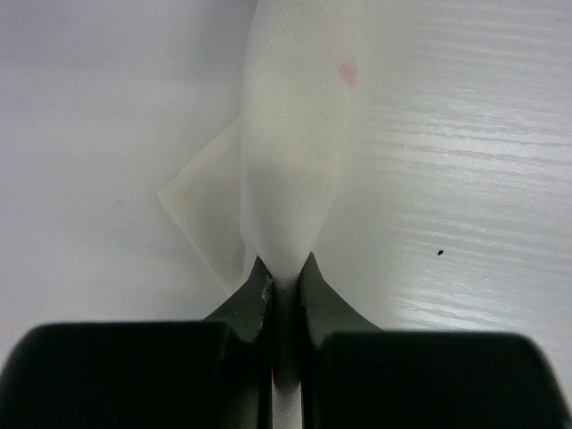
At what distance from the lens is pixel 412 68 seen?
0.470 ft

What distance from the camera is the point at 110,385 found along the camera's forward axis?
0.03 metres

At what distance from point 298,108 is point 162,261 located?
0.10 meters

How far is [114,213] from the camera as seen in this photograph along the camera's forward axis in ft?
0.57

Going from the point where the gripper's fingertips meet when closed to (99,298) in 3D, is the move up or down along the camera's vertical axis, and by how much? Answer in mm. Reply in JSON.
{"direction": "down", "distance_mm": 24}

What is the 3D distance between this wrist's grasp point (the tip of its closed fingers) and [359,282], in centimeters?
3.4

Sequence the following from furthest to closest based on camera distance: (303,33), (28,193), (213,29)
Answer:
1. (28,193)
2. (213,29)
3. (303,33)

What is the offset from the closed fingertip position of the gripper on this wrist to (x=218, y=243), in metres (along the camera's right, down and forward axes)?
(-0.032, -0.006, 0.015)

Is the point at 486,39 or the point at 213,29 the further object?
the point at 213,29

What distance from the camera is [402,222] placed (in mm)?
148

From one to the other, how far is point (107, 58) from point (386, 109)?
13.5 centimetres

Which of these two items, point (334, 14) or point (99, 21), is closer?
point (334, 14)

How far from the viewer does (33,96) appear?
0.18 metres

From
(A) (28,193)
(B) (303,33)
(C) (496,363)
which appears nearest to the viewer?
(C) (496,363)

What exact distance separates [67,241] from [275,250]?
12.2 centimetres

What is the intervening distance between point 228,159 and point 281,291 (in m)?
0.08

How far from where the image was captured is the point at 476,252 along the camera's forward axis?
14.4 cm

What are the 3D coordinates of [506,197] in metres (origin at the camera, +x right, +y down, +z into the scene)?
(0.087, -0.008, 0.140)

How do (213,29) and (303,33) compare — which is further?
(213,29)

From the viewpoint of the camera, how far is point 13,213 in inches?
7.28

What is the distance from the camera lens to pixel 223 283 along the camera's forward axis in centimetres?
16.5

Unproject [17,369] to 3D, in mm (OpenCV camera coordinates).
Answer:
(-27, 15, 34)

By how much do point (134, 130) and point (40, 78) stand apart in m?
0.06

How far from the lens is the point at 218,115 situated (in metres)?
0.16

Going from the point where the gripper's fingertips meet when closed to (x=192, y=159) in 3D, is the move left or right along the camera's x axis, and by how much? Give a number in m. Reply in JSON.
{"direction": "left", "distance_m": 0.044}

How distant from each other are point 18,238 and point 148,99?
105mm

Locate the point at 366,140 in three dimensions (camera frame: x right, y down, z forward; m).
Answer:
(0.032, -0.032, 0.149)
